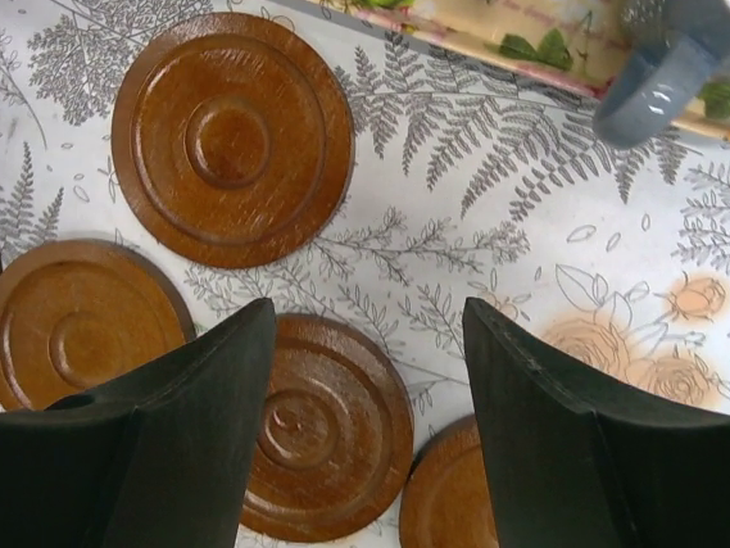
> Is the straight-line distance from the robot's fingertips to the grey-blue cup at most 20 cm?
(a) Yes (b) No
a
> Which way across the photo must the end coaster at column 80, row 311 be dragged so that it reaches the grey-blue cup? Pick right or left.
(a) right (b) left
a
> Does a 3 cm forward stroke of the gripper carry the fingertips past the end coaster at column 80, row 311?
(a) Yes (b) No
b
> From what you can see on screen, is the grey-blue cup up or down from the end coaster at column 80, row 311?
(a) up (b) down
a
